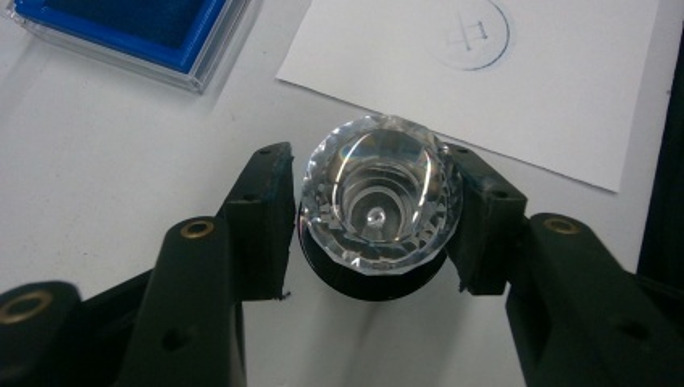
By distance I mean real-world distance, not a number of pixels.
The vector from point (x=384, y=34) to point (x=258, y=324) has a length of 5 inches.
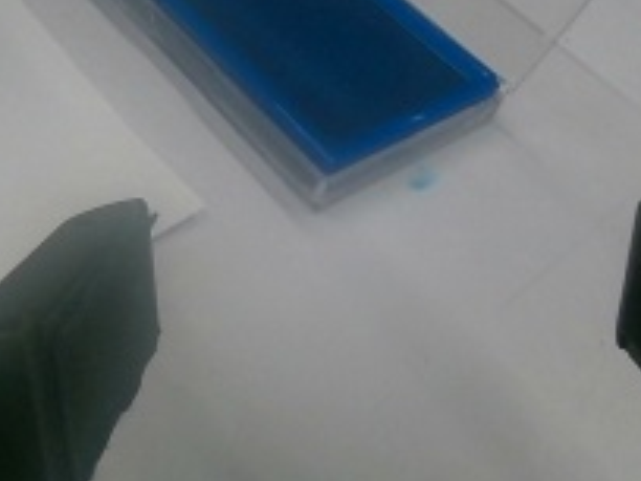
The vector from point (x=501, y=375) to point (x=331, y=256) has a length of 2 inches.
